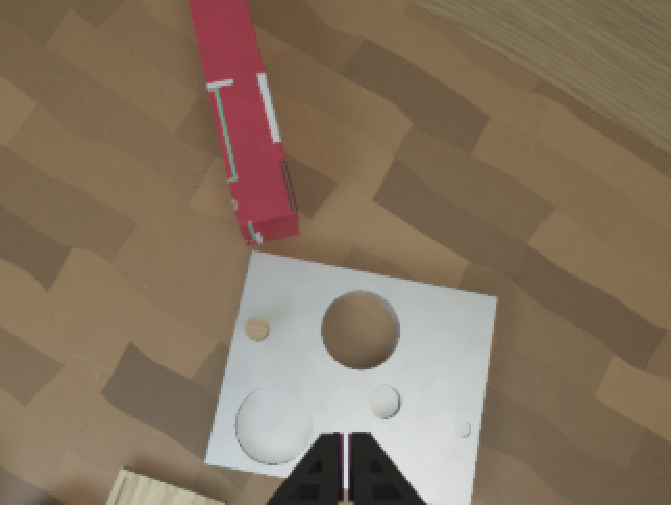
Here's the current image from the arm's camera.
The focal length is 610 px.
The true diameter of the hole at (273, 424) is 5 centimeters.
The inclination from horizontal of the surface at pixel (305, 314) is 0 deg.
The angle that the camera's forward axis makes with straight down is 13 deg.
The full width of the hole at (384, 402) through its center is 2 centimeters.
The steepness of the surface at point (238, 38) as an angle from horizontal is 0 deg.
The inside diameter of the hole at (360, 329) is 5 centimeters.
